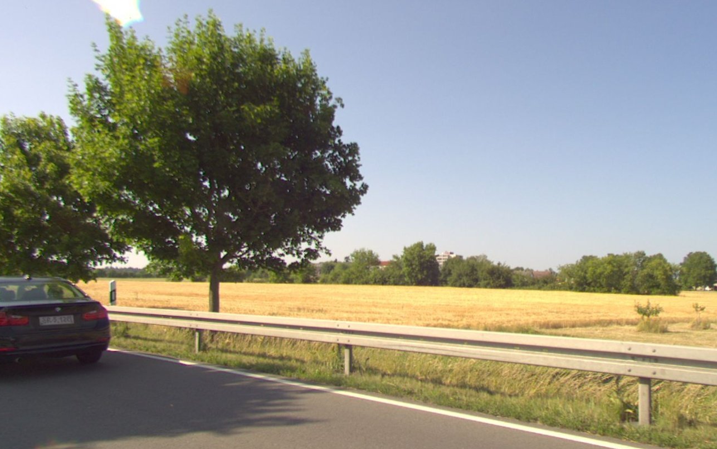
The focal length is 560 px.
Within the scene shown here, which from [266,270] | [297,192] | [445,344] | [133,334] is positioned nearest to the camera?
[133,334]

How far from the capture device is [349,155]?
15.6 meters

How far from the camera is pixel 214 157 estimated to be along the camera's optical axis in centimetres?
1357

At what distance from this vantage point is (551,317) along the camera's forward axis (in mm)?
40074

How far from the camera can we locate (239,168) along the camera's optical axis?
14651mm

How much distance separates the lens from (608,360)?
22.7m

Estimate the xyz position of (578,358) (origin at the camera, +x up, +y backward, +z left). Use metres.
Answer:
(-5.70, -23.24, -9.62)

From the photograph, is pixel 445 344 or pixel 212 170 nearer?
pixel 212 170

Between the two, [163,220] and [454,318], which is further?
[454,318]

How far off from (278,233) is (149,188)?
121 inches

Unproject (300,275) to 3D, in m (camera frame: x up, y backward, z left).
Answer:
(-1.45, -16.44, 1.68)

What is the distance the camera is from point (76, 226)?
24.9 meters

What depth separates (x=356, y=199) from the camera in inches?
645

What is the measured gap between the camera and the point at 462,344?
1086 inches

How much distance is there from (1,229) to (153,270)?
15.1 m

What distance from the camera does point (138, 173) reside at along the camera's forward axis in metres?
13.2

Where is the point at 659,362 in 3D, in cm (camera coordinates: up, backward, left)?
(-567, -2221, -1282)

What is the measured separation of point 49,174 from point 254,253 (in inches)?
470

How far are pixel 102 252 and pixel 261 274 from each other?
12.5 meters

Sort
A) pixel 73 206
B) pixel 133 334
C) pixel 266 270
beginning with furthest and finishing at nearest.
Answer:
pixel 73 206 → pixel 266 270 → pixel 133 334

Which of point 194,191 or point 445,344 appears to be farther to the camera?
point 445,344

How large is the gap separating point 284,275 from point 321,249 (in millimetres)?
1813

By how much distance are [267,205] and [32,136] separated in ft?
53.5
